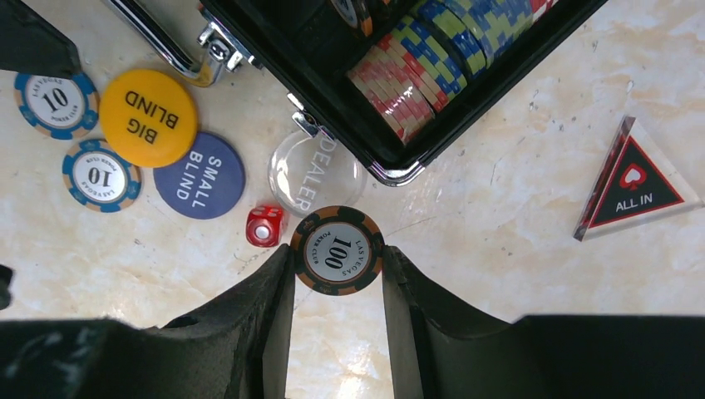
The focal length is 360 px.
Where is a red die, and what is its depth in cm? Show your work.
Pixel: (265, 218)
Endpoints: (262, 246), (266, 205)
Size in pixels = sqrt((266 - 262)**2 + (246 - 205)**2) = 41 px
Actual size ~ 2.2 cm
Distance = focal length * actual size / size in pixels = 360 * 2.2 / 41 = 19.3 cm
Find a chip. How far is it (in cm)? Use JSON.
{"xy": [336, 240], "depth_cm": 14.7}
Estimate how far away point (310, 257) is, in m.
0.149
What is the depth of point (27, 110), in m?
0.181
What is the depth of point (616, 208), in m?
0.202
